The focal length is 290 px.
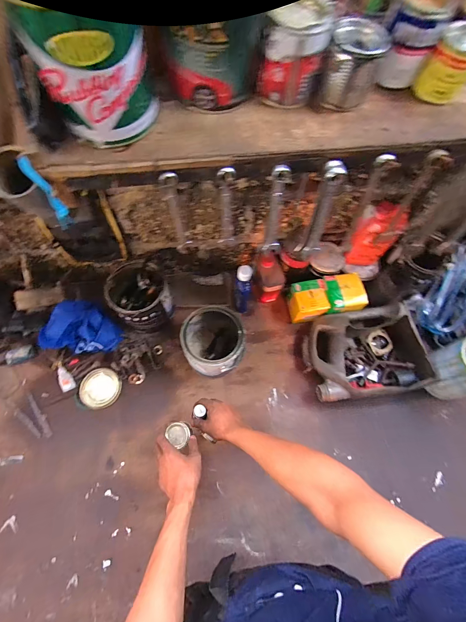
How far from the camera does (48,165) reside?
1.021 ft

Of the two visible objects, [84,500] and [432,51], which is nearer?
[432,51]

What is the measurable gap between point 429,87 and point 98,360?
0.867m

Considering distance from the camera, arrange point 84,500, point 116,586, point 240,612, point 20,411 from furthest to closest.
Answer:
point 20,411 → point 84,500 → point 116,586 → point 240,612

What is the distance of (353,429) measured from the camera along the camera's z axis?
2.492 feet

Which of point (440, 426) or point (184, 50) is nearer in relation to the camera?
point (184, 50)

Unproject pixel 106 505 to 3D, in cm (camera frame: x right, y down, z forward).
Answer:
(-29.0, 44.6, 65.7)

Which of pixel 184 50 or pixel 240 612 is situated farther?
pixel 240 612

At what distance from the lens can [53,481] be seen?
2.224 feet

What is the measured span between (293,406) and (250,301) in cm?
31.9

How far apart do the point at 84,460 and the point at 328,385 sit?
627mm

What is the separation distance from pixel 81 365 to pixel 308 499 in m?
0.654

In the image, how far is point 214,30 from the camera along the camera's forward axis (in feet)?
0.899

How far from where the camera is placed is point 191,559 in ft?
1.985

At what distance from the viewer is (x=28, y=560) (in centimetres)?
61.5

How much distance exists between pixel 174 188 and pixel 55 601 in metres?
0.894

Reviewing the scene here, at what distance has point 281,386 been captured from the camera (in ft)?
2.618

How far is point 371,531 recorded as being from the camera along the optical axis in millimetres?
298

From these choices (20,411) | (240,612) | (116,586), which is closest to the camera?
(240,612)

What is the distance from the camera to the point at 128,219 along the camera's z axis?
68.6 centimetres

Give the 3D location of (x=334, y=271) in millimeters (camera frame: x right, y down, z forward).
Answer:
(290, -113, 819)

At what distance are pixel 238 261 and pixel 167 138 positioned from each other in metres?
0.544

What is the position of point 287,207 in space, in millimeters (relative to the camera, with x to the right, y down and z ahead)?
(140, -265, 737)
